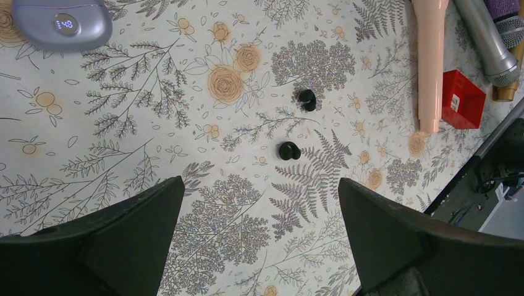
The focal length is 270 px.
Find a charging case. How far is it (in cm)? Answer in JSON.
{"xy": [66, 26], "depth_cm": 20.1}
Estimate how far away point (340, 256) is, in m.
0.362
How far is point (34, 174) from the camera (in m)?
0.215
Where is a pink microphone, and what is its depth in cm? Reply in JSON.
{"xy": [434, 42], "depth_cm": 39.0}
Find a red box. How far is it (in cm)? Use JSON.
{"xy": [463, 95], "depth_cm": 47.1}
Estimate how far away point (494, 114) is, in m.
0.532
